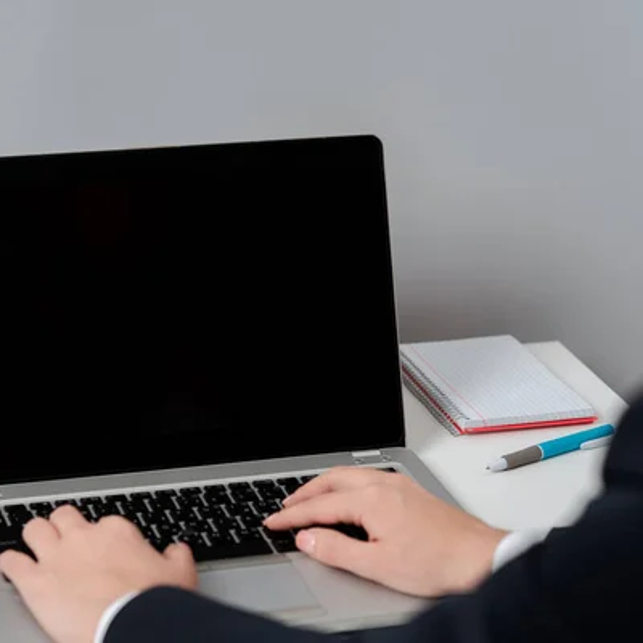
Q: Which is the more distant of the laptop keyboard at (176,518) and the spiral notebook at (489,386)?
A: The spiral notebook.
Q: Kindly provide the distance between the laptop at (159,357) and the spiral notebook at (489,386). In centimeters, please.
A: ~27.4 cm.
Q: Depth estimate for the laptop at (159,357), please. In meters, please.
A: ~1.377 m.
